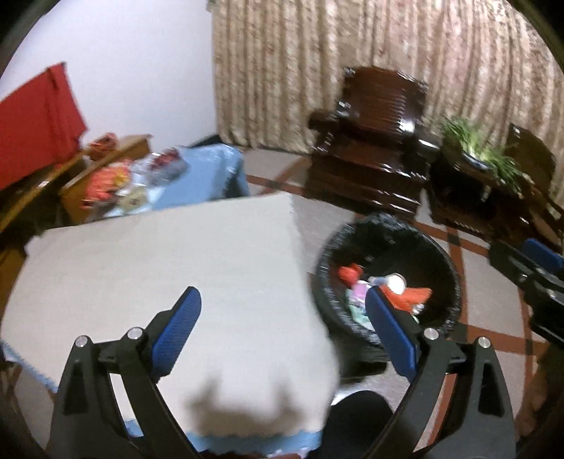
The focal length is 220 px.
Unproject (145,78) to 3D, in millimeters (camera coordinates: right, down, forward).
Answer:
(-1276, -1402, 1300)

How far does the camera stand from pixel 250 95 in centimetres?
201.6

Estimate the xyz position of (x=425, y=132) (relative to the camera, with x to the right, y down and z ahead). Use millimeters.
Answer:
(855, -595, 1000)

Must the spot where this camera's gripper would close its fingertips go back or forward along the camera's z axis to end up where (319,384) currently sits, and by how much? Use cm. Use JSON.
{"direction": "forward", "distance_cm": 14.3}

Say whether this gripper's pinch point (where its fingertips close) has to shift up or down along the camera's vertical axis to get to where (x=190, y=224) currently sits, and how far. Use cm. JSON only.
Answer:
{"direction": "up", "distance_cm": 5.7}

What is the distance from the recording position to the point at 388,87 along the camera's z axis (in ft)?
4.289

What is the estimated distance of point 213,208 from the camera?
0.622 metres

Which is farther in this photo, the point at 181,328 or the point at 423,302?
the point at 423,302

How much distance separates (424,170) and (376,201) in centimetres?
37.7

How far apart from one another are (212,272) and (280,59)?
2175mm

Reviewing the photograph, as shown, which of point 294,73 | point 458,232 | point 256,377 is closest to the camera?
point 256,377

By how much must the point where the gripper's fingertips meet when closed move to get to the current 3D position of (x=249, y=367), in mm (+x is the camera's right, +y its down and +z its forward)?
(-56, 184, 168)

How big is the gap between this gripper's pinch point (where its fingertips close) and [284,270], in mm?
325

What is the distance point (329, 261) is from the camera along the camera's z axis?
0.435 meters

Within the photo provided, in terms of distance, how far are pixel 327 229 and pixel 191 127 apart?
6.330 feet

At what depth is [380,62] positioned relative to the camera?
1266mm

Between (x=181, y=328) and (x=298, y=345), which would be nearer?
(x=181, y=328)

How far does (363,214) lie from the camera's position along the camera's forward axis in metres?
1.393

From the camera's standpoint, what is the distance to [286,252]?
0.489 metres

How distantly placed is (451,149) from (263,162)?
5.626 feet

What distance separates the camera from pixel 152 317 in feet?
1.173

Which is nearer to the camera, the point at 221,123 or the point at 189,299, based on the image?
the point at 189,299

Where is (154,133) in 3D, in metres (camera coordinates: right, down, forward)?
(-1.270, -0.965, 1.697)

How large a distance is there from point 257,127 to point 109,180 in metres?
1.914

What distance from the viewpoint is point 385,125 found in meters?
1.446

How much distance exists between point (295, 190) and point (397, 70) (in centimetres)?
140.4

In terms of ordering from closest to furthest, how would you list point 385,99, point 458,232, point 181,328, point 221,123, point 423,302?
point 181,328 → point 423,302 → point 458,232 → point 385,99 → point 221,123
